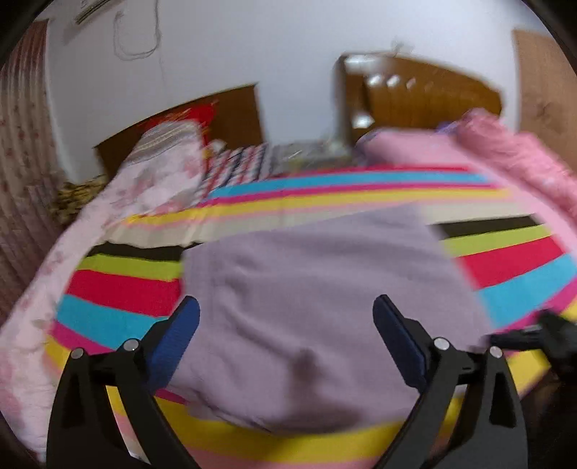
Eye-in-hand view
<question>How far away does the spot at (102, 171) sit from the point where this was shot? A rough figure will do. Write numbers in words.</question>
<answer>One hundred forty-seven centimetres</answer>
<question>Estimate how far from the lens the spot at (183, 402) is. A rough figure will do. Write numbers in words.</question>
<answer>Sixteen centimetres</answer>
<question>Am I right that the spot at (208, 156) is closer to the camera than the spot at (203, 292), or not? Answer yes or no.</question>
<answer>No</answer>
